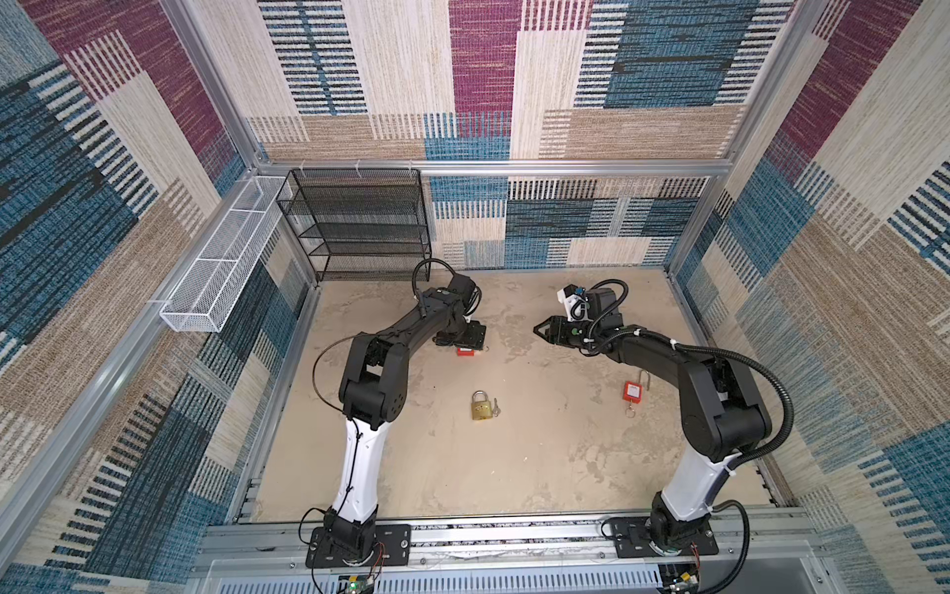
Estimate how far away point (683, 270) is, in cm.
123.8
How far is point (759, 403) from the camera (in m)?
0.51
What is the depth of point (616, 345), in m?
0.72
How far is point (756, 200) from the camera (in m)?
0.90
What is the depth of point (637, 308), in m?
1.15
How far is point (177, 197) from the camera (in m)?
0.72
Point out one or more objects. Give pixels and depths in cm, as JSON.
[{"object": "brass padlock", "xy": [481, 410], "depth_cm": 91.4}, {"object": "black wire mesh shelf rack", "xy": [353, 224], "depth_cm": 112.7}]
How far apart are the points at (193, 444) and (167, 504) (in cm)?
10.9
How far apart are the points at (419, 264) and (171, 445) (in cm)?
60.2
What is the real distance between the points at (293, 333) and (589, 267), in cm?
97.3
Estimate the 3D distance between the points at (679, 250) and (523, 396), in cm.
72.7
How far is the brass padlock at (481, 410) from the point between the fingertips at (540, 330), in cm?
24.9
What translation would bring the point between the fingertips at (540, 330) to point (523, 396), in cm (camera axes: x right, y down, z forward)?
-4.4, 16.4, -1.7
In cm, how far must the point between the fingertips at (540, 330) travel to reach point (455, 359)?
24.5
